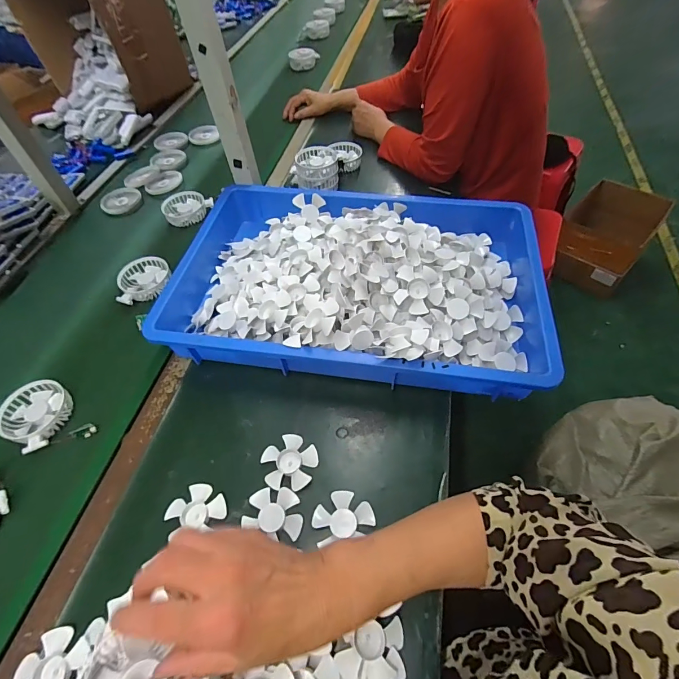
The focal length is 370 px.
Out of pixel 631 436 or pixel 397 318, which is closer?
pixel 397 318

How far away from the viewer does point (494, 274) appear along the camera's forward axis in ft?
1.99

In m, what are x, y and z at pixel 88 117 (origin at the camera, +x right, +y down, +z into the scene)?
(-0.707, -0.627, 1.057)

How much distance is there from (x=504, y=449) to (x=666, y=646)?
102.7cm

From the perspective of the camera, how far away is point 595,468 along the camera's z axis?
3.161 ft

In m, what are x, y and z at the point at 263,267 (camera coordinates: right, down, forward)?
(-0.130, -0.123, 0.636)

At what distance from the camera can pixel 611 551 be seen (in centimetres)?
25.1

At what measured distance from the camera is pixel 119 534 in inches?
17.43

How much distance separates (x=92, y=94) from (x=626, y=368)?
1.90m

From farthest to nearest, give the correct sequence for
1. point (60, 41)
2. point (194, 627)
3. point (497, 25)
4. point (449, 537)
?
1. point (60, 41)
2. point (497, 25)
3. point (449, 537)
4. point (194, 627)

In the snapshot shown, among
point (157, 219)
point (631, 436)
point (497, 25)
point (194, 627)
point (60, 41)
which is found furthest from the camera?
point (60, 41)

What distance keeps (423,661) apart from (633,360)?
4.479 feet

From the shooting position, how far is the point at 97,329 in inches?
25.76

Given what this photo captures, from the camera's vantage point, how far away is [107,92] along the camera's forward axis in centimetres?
103.0

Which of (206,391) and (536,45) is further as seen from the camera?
(536,45)

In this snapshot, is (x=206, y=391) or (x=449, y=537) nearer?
(x=449, y=537)

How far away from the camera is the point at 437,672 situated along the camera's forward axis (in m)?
0.36

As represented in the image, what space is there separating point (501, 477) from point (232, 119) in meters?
1.12

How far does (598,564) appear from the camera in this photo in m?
0.25

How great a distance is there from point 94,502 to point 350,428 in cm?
33.8

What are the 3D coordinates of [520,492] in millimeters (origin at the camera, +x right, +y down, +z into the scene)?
(166, 140, 344)

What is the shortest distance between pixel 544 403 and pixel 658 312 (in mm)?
683

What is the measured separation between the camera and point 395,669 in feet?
1.18
